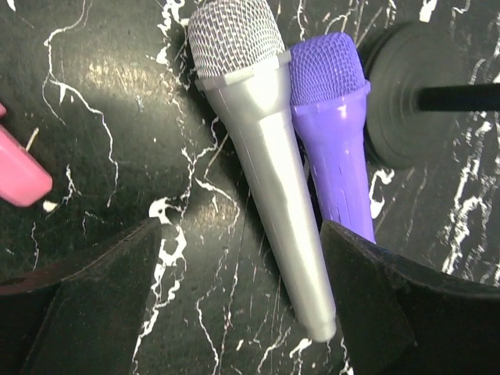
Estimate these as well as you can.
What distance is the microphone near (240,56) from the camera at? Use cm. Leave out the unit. 13.5
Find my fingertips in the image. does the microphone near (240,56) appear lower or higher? higher
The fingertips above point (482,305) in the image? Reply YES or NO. YES
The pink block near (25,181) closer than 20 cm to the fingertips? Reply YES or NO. YES
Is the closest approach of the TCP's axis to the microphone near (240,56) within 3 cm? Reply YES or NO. NO
